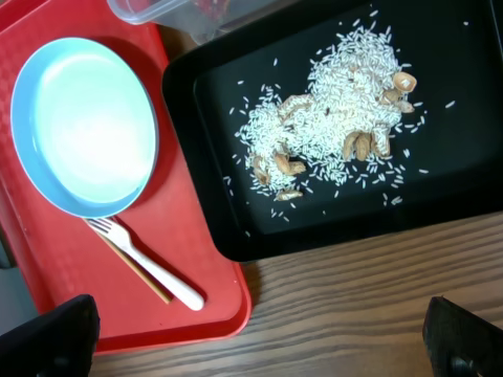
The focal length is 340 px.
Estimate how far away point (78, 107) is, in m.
0.365
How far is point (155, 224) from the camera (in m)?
0.370
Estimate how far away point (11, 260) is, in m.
0.440
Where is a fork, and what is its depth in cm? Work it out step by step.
Location: (104, 225)
Edge pixels: (97, 219), (203, 305)
Span in the image = √((203 − 97)² + (305 − 219)²) = 136 px
Physical span ≈ 15.5 cm
Distance from the camera = focal length × physical span ÷ span in the image = 340 × 15.5 ÷ 136 = 38.8 cm
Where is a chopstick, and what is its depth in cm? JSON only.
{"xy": [144, 276], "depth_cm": 38.2}
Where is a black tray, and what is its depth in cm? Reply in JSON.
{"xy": [488, 146], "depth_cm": 26.3}
